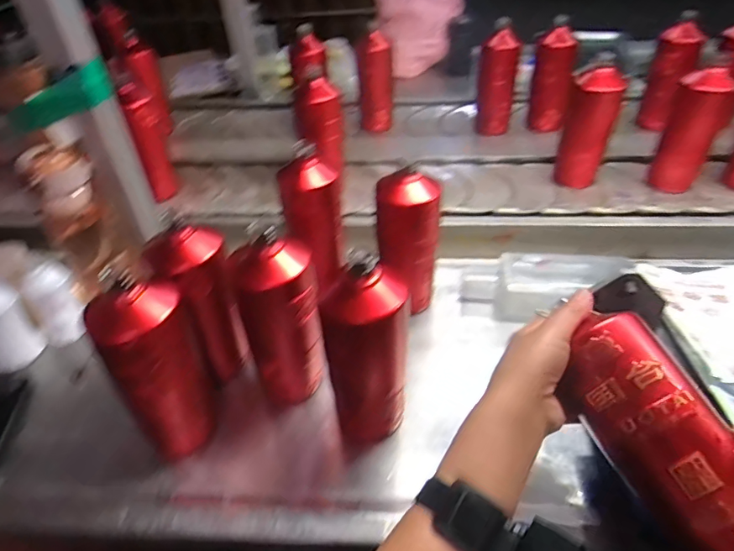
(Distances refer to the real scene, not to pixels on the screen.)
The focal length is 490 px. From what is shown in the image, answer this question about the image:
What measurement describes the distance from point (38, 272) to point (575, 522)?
0.681 metres

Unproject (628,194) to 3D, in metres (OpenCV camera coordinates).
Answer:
(0.458, -0.142, 0.859)

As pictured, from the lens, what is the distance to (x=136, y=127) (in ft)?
2.578

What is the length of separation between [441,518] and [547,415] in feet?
0.357

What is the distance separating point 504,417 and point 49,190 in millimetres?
570

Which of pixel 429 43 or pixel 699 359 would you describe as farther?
pixel 429 43

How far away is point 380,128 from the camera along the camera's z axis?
1058 mm

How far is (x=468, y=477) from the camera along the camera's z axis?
32.7cm

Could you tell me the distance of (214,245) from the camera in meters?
0.518

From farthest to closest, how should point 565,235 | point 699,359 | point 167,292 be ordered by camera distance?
point 565,235 → point 699,359 → point 167,292

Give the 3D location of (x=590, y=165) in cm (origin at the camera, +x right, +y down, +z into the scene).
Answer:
(44.6, -21.8, 97.8)

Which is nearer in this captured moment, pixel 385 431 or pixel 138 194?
pixel 385 431

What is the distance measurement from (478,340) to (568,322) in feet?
0.806

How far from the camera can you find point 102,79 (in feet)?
1.887

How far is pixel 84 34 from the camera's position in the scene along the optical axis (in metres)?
0.552

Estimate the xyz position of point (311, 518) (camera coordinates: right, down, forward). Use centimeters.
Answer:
(-5.0, 22.2, 44.9)

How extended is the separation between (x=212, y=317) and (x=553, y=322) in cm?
34.8

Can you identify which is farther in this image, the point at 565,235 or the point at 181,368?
the point at 565,235

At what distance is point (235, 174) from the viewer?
3.131 ft

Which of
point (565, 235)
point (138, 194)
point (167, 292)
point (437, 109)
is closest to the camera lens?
point (167, 292)

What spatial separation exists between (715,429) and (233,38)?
1.258 metres

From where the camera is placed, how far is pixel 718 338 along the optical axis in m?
0.611

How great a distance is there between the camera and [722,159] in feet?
3.167
